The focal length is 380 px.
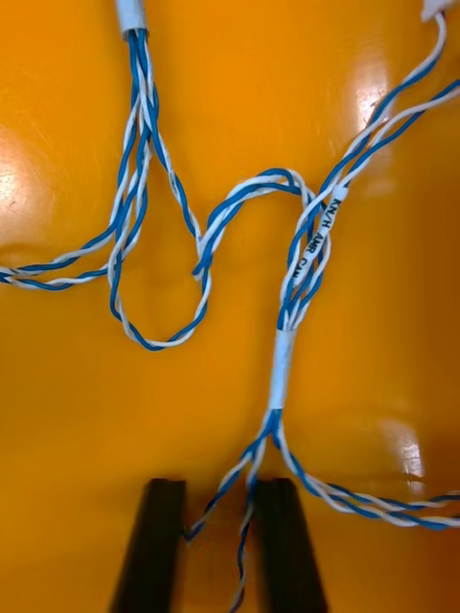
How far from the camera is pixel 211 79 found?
81 mm

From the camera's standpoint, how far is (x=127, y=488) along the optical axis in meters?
0.102

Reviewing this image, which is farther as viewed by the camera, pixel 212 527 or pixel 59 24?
pixel 212 527

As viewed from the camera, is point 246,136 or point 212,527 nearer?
point 246,136

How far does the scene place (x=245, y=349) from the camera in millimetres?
94

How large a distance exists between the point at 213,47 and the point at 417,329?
80mm

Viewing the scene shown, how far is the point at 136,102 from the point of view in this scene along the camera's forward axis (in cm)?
7.7

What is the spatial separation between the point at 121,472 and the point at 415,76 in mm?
119

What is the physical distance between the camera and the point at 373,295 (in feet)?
0.301

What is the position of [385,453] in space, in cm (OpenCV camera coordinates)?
(4.4, 4.0, 10.2)

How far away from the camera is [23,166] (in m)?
0.083

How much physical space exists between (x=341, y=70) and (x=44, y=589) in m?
0.158

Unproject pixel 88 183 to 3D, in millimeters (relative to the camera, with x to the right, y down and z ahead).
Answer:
(-30, -27, 84)

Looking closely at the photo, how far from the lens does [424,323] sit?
3.68 inches

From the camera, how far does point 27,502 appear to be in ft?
0.337

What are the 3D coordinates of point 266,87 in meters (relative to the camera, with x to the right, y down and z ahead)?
(0.010, -0.047, 0.081)

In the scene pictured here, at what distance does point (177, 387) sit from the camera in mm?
96

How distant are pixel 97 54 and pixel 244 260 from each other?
0.053 metres

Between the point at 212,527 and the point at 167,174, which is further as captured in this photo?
the point at 212,527

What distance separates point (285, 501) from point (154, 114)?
94mm

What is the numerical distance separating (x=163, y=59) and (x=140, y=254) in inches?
1.64
